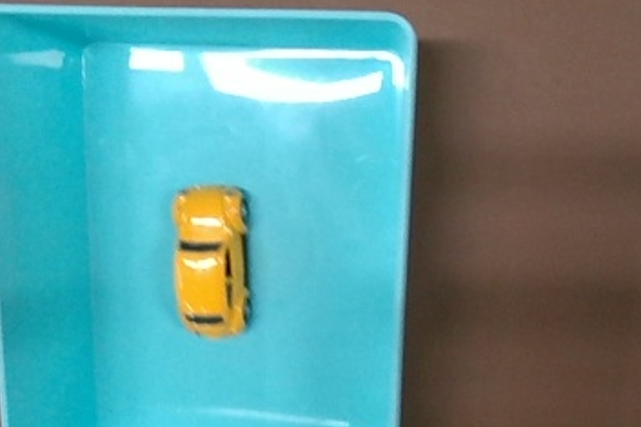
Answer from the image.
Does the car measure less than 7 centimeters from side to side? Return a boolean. True
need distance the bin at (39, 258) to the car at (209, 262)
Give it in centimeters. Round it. Just about 11 centimeters.
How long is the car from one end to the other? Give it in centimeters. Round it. I'd put the car at 10 centimeters.
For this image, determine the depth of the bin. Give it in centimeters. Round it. The depth is 45 centimeters.
